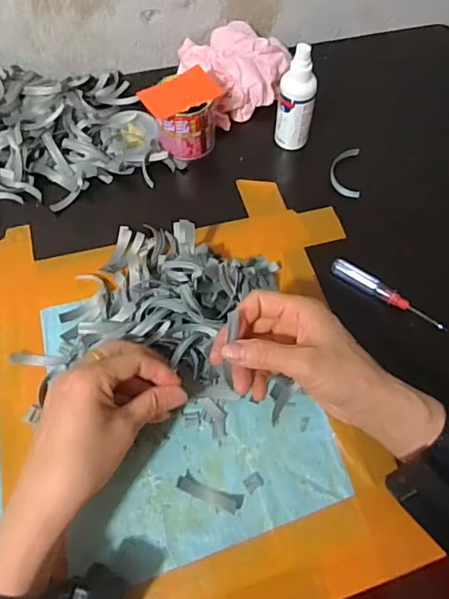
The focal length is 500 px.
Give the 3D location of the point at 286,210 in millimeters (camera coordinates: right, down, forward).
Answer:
(68, -100, 536)

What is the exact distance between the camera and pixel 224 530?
0.41m

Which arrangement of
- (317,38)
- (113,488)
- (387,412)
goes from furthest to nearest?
1. (317,38)
2. (113,488)
3. (387,412)

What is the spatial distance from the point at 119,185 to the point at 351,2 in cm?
39.4

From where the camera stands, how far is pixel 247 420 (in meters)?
0.44

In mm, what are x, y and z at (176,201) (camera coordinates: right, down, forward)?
(-58, -123, 608)

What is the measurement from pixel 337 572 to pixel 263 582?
55 millimetres

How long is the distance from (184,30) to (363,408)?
497mm

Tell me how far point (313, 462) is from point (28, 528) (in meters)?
0.21

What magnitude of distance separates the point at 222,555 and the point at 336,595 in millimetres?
88

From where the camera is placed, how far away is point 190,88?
1.685ft

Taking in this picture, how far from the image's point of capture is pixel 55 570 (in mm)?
396

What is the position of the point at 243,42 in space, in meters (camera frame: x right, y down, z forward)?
(0.023, -0.315, 0.574)

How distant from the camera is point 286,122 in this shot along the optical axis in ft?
1.75

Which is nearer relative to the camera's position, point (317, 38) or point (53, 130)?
point (53, 130)

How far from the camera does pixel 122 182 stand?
555 millimetres

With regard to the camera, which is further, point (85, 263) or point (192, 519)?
point (85, 263)

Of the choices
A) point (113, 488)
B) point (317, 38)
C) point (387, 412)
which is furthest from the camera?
point (317, 38)

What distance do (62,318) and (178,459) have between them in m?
0.16

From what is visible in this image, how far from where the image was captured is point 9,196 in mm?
534

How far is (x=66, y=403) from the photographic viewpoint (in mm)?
353

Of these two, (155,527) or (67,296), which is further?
(67,296)

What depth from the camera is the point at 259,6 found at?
0.59m
